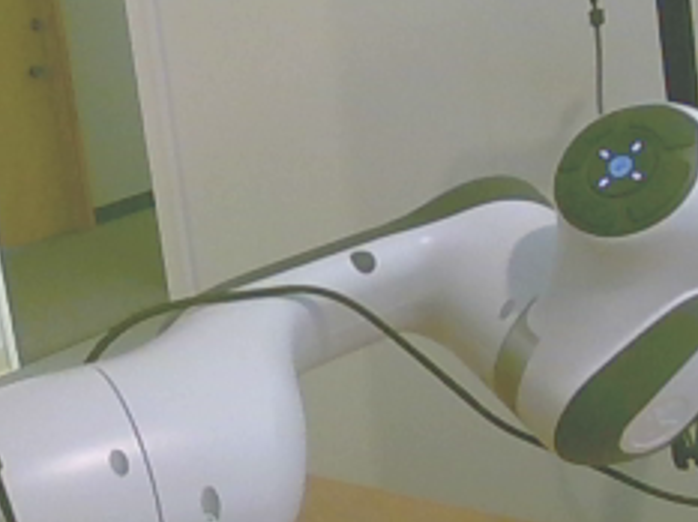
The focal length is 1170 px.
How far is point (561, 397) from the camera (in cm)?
55.1
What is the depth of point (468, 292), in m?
0.603
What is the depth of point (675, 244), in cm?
51.0
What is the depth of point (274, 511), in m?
0.457
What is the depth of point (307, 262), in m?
0.588
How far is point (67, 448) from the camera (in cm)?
42.9
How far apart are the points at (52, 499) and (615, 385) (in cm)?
27.0
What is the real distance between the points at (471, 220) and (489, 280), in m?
0.041
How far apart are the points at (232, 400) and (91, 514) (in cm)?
7.2
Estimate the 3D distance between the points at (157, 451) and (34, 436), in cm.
4.6
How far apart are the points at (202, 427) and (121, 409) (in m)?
0.032
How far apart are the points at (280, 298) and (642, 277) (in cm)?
16.4
